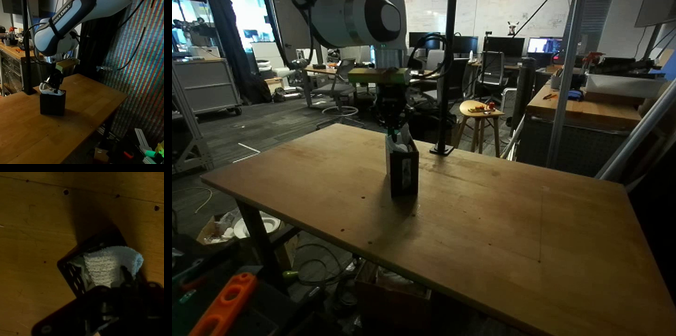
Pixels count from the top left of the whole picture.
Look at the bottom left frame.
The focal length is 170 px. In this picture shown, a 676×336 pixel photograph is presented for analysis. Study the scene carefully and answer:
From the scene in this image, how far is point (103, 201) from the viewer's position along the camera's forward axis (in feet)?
0.973

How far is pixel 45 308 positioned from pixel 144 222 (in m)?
0.252

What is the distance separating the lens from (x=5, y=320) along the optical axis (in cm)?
37.7

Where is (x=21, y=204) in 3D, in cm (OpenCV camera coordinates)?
(-10.6, -8.8, 32.1)

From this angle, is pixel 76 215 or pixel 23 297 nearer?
pixel 76 215

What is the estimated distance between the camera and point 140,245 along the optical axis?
0.987 feet

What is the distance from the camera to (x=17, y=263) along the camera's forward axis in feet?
1.134

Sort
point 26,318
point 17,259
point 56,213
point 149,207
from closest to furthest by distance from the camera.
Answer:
point 149,207
point 56,213
point 17,259
point 26,318

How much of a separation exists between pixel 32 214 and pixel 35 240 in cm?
4.7

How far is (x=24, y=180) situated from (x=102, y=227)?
6.21 inches

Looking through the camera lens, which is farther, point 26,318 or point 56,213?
point 26,318

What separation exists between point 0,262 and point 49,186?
0.569 feet

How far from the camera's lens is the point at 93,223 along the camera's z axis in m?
0.306

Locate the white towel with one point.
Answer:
(101, 266)

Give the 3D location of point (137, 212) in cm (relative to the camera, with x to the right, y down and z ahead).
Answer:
(9.6, -7.1, 29.0)

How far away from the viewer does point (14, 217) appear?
32.8cm

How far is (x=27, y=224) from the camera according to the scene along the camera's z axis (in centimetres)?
32.6

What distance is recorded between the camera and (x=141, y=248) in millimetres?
302
